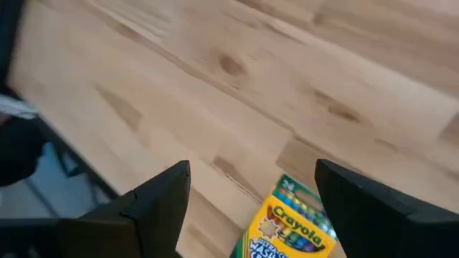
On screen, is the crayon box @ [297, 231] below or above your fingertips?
below
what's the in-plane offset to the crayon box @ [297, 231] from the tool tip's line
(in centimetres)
right by 5.0 cm, then down by 11.1 cm
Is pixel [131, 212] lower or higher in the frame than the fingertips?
lower
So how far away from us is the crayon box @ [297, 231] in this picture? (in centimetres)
22.1 cm
